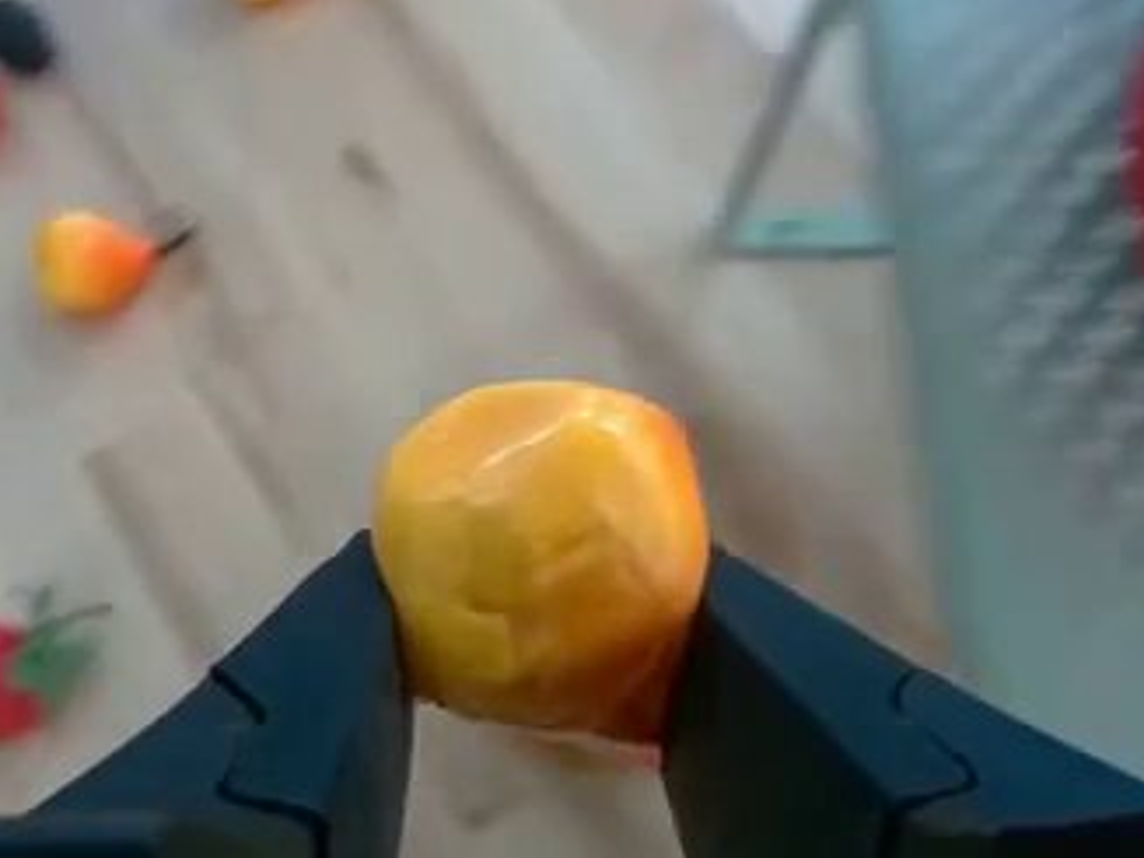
> To move the small red strawberry at (x=15, y=663) onto the spot where the small orange fruit at (x=537, y=530) is, which way and how far in camera left/right, up/down and forward/back? I need it in mm.
right: 120, up: 61 and back: 215
> is a 12 mm opening between the fingers too small for the small orange fruit at (x=537, y=530)? Answer yes or no.
Yes.
